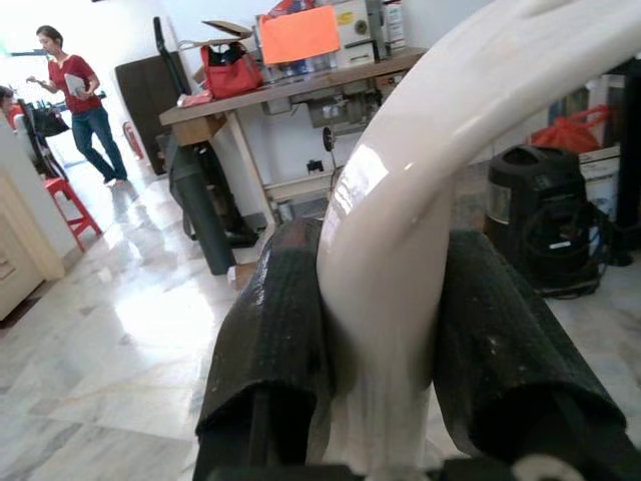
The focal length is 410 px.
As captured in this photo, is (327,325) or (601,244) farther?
(601,244)

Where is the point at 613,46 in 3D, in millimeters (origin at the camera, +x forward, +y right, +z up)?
(79, 57, 36)

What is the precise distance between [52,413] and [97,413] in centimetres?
16.5

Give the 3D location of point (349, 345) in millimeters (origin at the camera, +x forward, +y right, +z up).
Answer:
(69, 5, -19)

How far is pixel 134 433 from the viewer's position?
1.101 m

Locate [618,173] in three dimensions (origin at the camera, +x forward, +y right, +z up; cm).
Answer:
(118.6, 87.2, 17.6)

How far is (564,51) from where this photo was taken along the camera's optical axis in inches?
3.18

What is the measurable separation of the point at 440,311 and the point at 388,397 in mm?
20

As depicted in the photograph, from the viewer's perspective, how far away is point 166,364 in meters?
1.324

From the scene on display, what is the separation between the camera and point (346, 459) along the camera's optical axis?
0.085m

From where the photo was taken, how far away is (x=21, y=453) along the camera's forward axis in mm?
1129

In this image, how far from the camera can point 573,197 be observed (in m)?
1.050

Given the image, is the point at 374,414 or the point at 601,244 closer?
the point at 374,414

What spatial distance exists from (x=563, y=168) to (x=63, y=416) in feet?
5.230

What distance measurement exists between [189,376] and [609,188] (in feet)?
4.677

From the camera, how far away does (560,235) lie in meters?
1.076

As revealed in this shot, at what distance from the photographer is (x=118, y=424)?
114.1 cm

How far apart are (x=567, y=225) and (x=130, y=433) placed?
129.7 cm

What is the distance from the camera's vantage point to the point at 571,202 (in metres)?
1.050

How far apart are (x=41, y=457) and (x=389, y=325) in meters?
1.417
